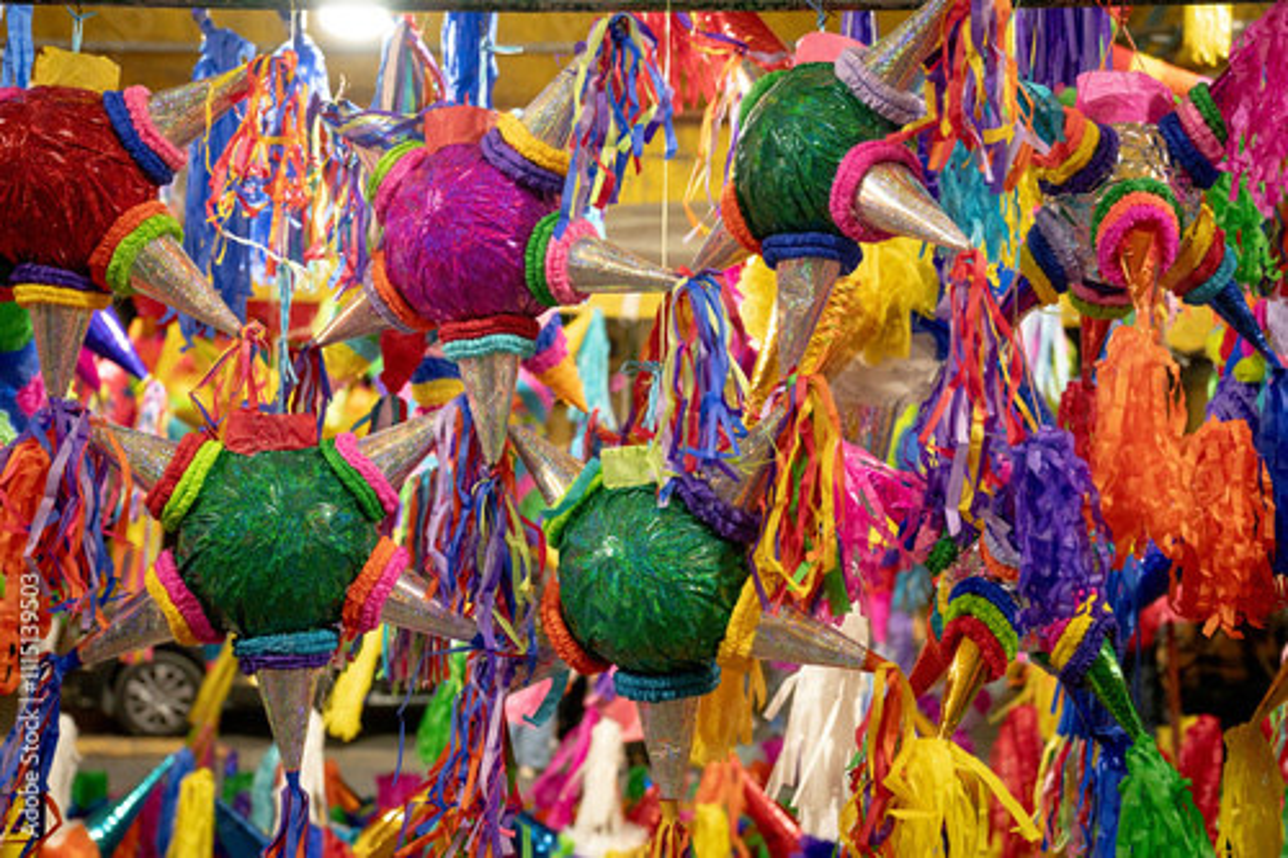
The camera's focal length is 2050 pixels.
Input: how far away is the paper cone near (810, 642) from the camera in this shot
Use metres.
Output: around 2.81 meters
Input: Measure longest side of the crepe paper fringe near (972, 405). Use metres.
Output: around 0.38 meters
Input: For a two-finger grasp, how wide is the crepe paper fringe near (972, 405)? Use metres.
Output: around 0.15 meters
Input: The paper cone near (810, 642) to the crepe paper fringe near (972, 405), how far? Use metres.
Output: around 0.39 meters
